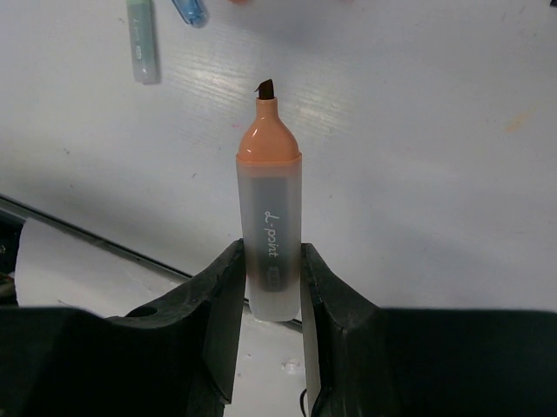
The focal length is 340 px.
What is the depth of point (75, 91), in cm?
37.9
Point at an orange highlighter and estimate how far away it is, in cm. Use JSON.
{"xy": [270, 156], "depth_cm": 11.5}
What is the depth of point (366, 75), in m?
0.307
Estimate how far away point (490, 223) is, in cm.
30.4
